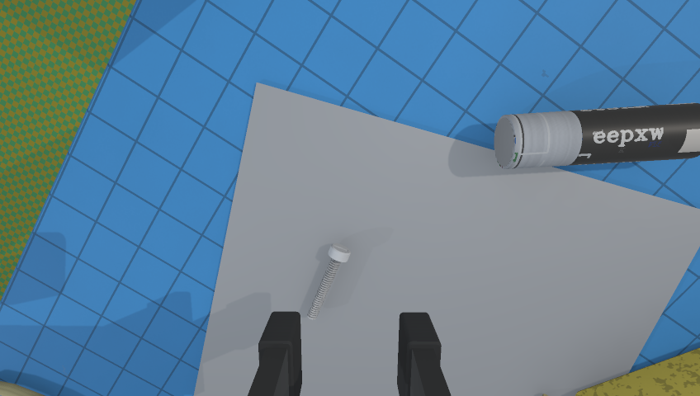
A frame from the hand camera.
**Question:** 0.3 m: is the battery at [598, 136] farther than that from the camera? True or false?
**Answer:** False

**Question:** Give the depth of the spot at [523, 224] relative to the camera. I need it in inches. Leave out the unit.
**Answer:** 6.1

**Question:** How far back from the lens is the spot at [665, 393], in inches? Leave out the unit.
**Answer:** 6.0

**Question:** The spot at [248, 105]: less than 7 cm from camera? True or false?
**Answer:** False

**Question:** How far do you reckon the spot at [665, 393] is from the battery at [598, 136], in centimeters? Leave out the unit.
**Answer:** 12.3

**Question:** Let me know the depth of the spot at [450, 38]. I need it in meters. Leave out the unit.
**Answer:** 0.139

